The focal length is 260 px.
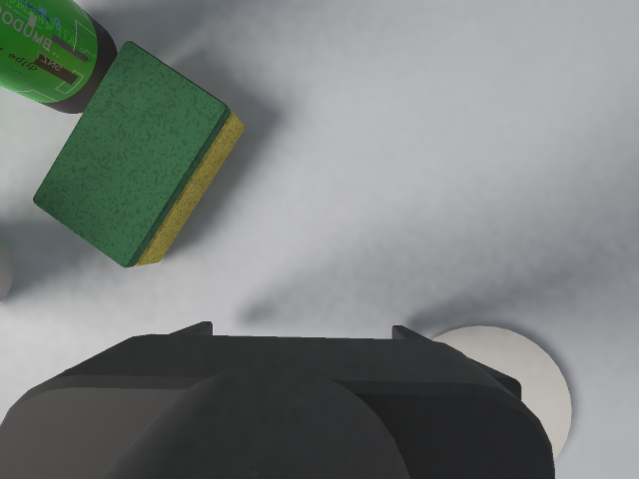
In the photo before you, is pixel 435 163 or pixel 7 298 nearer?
pixel 435 163

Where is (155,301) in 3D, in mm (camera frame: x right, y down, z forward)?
(-107, 41, 171)

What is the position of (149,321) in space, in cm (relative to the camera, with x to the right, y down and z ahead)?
(-11.2, 5.4, 17.1)

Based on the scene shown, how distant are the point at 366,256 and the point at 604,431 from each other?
0.171m

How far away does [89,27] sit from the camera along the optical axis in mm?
150

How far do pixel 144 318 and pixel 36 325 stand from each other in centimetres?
7.8

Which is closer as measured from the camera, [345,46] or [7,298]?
[345,46]

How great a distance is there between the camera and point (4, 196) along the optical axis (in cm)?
17.7

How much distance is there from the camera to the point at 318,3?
158mm

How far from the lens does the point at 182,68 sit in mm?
165

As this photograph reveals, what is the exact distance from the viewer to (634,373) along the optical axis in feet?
0.493

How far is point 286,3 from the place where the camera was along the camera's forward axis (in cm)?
16.0

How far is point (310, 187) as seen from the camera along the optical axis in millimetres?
161

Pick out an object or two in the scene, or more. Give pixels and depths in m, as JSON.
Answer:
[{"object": "sponge", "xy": [138, 159], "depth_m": 0.140}]

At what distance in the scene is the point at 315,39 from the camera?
0.522 ft

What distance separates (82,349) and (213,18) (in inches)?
9.14

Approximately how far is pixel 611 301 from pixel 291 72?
0.232m
